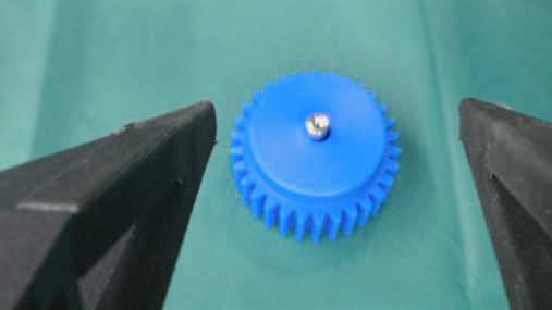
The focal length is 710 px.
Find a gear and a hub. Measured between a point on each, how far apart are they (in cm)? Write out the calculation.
Gear: pixel (314, 155), depth ~ 36.6 cm
Hub: pixel (316, 127), depth ~ 36.9 cm
Gap across the image ~ 1.4 cm
Depth gap = 36.9 - 36.6 = 0.3 cm
Distance = sqrt(gap across the image**2 + depth gap**2) = sqrt(1.4**2 + 0.3**2) = 1.4 cm
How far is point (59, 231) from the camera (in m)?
0.085
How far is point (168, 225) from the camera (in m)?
0.128
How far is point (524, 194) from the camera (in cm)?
12.9
